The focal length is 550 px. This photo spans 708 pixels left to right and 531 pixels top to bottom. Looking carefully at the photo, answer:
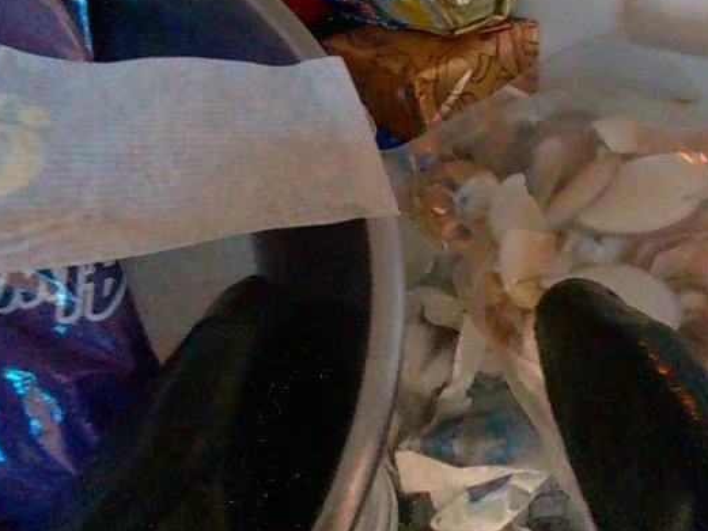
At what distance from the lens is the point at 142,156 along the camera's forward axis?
87mm

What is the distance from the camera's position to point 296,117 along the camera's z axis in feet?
0.334

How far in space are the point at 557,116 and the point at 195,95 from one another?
4.67 inches

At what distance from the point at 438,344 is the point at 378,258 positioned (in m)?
0.146

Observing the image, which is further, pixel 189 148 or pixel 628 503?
pixel 189 148

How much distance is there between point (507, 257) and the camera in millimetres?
137

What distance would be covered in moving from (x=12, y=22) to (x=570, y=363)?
110 millimetres

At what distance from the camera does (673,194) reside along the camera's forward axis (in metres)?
0.128

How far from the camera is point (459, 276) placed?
0.152 metres

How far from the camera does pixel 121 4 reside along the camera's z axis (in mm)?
134

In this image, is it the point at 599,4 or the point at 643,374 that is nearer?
the point at 643,374

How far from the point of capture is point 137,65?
91 millimetres

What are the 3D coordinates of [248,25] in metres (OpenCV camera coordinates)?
(-0.023, -0.053, 0.120)

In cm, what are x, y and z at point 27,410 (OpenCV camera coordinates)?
(-4.7, 2.1, 8.1)

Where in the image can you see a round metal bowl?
[356, 353]

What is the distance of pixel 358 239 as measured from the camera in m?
0.106

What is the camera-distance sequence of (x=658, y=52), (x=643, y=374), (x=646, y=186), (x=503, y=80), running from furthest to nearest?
(x=503, y=80), (x=658, y=52), (x=646, y=186), (x=643, y=374)
